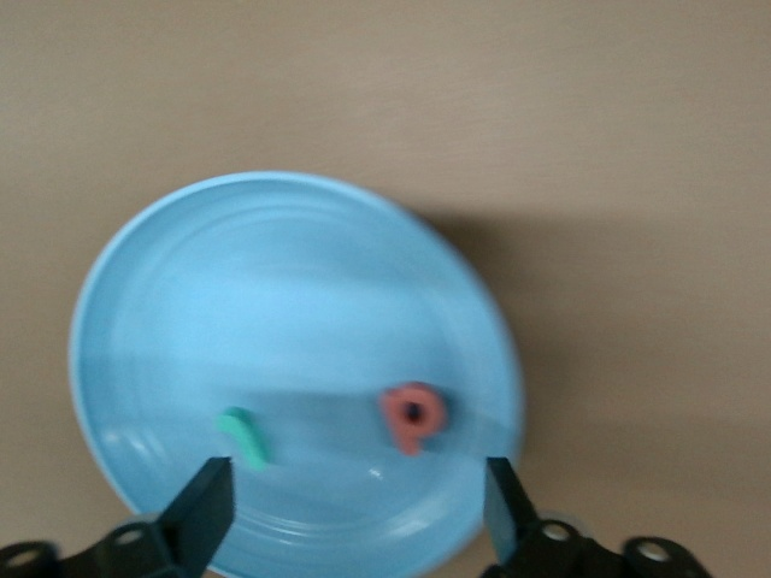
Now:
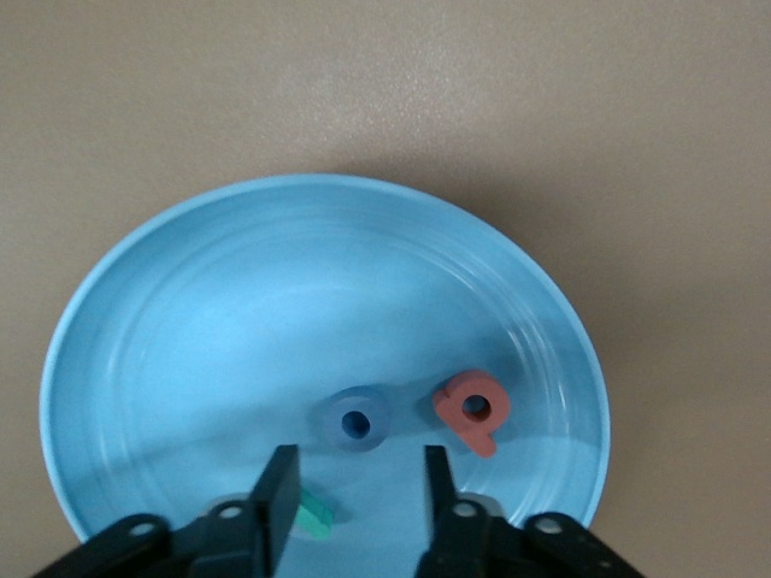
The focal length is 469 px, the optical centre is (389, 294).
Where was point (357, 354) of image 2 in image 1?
[338, 334]
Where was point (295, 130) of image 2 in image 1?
[360, 146]
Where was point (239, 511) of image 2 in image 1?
on the gripper
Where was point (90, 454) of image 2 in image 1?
[106, 327]
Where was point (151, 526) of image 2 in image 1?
on the gripper
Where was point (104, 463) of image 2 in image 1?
[112, 338]
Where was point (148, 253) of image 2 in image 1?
[214, 194]
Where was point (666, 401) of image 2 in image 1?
[566, 471]
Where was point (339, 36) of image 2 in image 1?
[420, 91]
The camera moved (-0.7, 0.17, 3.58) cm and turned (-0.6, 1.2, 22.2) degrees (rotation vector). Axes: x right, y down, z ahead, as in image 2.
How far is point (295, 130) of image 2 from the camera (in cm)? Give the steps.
In image 1: (360, 146)
Lens distortion: small
Without the rotation = (360, 146) rotated by (0.6, -1.2, -22.2) degrees = (295, 164)
Disparity in y = 164 - 130 = 34 px
Pixels from centre = 164 - 294 = -130 px
Depth = (focal length × move down - pixels from centre × move ahead) / disparity = (469 × 0.17 - (-130) × 3.58) / 34 = (79.73 - (-465.4)) / 34 = 545.13 / 34 = 16.0 cm
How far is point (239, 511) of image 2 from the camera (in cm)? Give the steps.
In image 1: it moves with the camera, so can't triangulate
Estimated depth ≈ 11.5 cm
